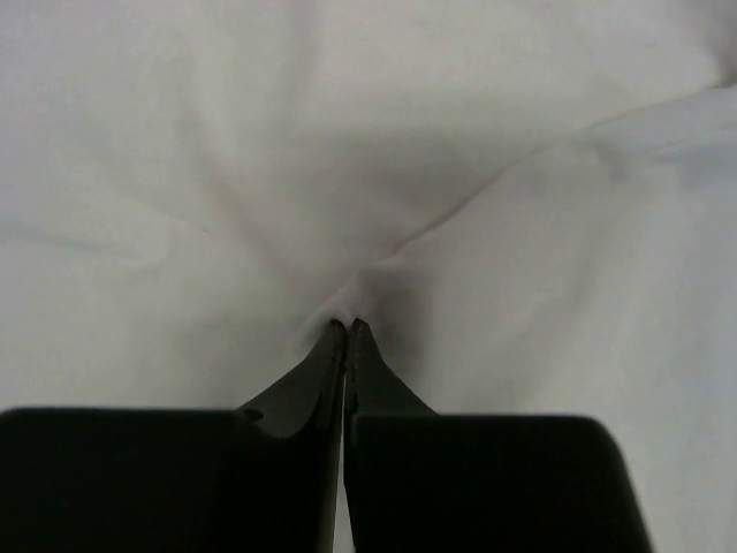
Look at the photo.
- the point at (584, 118) camera distance: 14cm
- white cloth in view: Yes
- the point at (627, 204) depth (from camera): 14cm
